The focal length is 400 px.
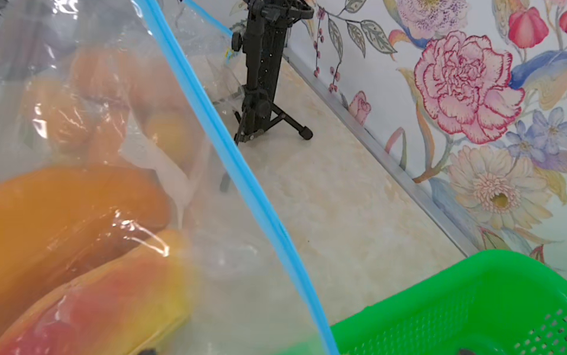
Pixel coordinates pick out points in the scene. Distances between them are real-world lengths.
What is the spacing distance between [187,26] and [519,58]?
57.5 centimetres

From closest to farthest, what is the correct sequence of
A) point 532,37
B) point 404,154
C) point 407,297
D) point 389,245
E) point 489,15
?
point 407,297
point 532,37
point 489,15
point 389,245
point 404,154

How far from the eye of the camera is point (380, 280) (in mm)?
457

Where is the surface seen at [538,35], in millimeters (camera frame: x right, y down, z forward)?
(265, -138, 384)

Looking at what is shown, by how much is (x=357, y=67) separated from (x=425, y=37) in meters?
0.158

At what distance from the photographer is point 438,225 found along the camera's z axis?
540 mm

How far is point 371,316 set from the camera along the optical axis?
1.036 feet

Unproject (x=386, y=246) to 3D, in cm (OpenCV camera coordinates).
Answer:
(13.0, 7.8, 49.1)

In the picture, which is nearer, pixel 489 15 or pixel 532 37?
pixel 532 37

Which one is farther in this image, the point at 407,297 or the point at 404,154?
the point at 404,154

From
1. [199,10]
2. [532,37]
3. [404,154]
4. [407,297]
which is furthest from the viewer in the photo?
[199,10]

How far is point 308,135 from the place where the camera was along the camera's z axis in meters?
0.603

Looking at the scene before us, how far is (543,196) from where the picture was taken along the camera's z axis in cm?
42.8

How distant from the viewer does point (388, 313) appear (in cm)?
31.9

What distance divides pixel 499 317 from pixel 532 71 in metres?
0.240

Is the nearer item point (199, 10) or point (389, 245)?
point (389, 245)

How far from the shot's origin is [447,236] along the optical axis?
20.74 inches

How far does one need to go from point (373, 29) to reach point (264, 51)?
0.644ft

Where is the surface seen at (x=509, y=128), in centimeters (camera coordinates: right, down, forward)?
(26.4, -5.3, 44.0)

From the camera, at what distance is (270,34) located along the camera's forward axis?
1.678ft

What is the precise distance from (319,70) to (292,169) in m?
0.274

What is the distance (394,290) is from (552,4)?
12.69 inches

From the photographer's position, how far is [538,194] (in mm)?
432
